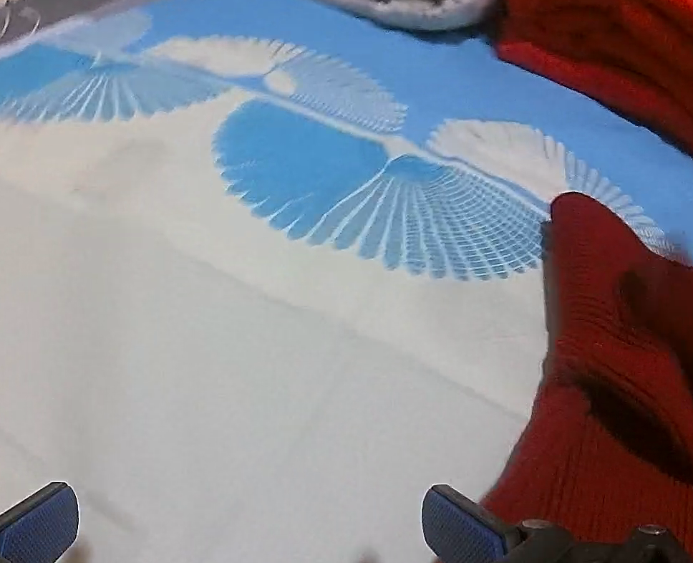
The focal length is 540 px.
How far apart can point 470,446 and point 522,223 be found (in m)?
0.21

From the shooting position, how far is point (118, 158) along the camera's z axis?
13.63 inches

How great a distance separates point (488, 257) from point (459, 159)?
122 millimetres

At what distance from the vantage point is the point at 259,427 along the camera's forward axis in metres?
0.22

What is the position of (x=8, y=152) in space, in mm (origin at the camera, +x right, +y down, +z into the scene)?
(-244, -106, 334)

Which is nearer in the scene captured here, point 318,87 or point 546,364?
point 546,364

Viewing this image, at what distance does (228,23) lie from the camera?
59.5 cm

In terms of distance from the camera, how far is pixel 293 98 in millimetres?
462

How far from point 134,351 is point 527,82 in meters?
0.64

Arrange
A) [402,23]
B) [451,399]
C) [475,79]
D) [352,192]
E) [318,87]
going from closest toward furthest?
[451,399], [352,192], [318,87], [475,79], [402,23]

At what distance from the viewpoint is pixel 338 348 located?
26.5 cm

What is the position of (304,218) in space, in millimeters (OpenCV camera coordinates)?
(-26, -39, 335)

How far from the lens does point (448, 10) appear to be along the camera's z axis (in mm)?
670

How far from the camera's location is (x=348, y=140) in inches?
16.63

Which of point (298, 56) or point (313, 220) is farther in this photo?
point (298, 56)

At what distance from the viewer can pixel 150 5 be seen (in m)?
0.62

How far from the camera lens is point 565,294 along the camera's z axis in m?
0.31

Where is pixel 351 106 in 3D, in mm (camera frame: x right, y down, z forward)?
(9, -160, 473)

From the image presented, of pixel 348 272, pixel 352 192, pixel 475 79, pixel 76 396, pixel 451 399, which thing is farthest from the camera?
pixel 475 79

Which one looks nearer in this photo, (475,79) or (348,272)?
(348,272)

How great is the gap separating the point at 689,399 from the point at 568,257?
12.1cm

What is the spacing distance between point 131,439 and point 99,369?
0.04 meters

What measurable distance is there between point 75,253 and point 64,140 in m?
0.14
